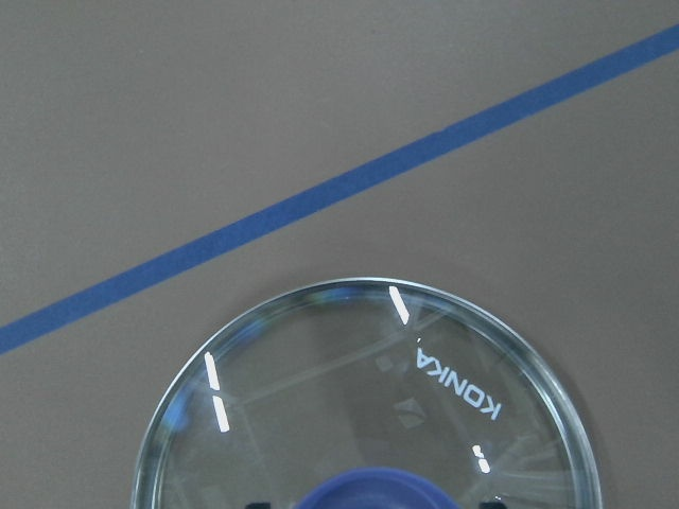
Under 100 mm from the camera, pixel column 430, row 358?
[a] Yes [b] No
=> [b]
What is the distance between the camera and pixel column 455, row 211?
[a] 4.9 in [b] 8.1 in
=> [b]
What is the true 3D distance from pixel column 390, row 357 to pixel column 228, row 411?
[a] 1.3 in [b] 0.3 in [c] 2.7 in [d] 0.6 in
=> [c]
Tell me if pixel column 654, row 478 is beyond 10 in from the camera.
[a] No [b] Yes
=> [a]
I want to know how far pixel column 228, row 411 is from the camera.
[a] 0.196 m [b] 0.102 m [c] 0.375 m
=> [a]
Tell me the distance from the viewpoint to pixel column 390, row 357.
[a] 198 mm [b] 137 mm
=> [a]
